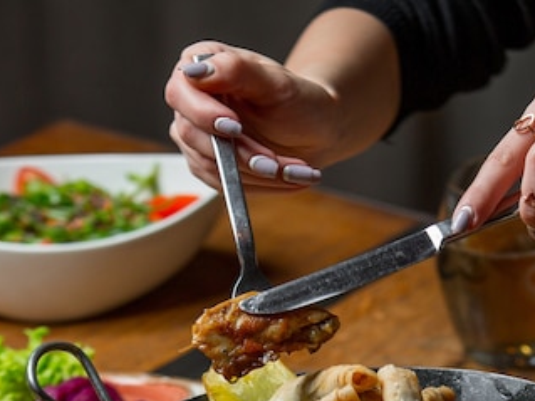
the depth at the fork at pixel (238, 217)?
1: 56.1 cm 2: 11.7 cm 3: 122.9 cm 4: 25.6 cm
-> 3
how far away is the knife at pixel (374, 262) from the camera in this shot
1: 56.7 cm 2: 14.0 cm 3: 114.1 cm 4: 28.2 cm
-> 3
Let me check the distance from the fork at pixel (238, 217) to the knife at pixel (374, 262).
1: 6.7 cm 2: 12.2 cm
-> 2
